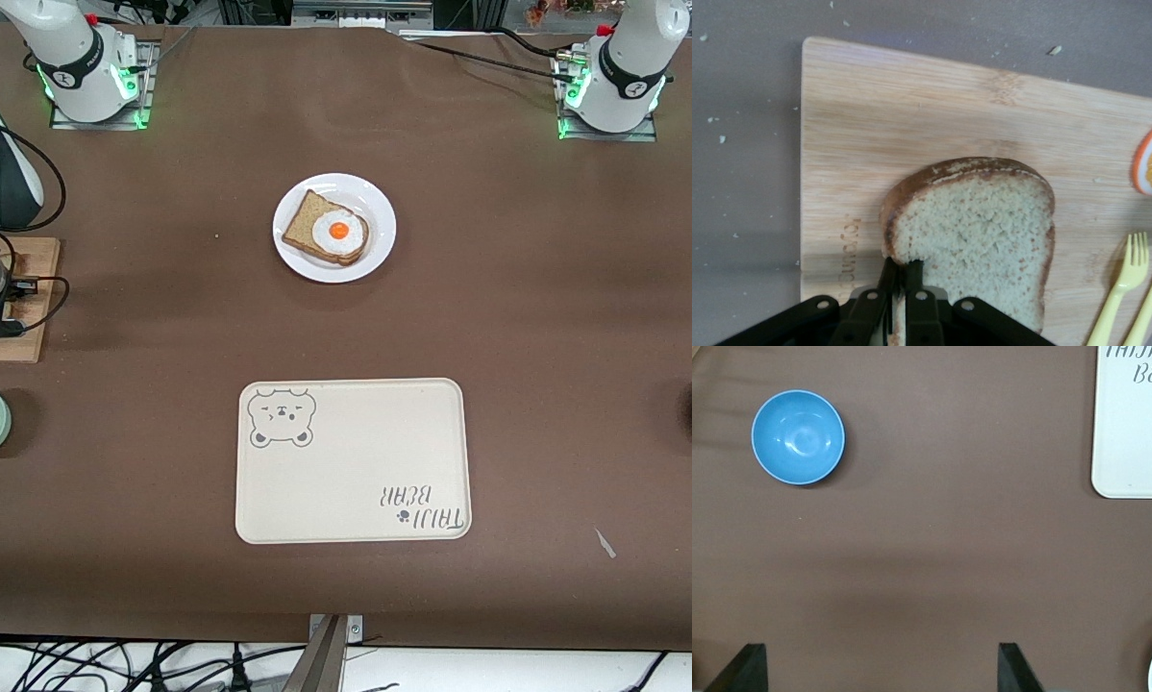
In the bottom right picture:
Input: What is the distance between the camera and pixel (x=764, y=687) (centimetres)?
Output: 15.1 cm
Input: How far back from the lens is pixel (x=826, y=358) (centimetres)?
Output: 58.9 cm
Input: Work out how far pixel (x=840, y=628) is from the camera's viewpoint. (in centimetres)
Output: 64.9 cm
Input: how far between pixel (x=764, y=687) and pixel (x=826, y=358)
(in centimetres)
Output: 54.6 cm
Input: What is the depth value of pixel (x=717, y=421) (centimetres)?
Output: 59.8 cm
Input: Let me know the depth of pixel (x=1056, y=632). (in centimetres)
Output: 66.0 cm
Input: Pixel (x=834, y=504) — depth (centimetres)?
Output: 62.1 cm
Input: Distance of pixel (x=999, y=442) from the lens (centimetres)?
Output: 61.5 cm
